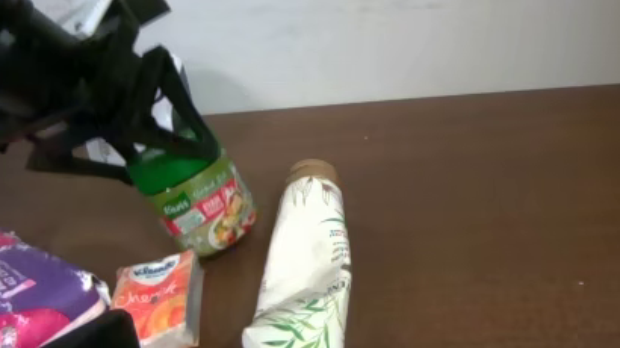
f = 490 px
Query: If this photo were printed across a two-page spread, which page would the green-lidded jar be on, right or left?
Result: Left
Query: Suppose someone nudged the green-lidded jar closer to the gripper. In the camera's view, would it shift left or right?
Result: Right
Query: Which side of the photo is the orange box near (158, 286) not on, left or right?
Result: Right
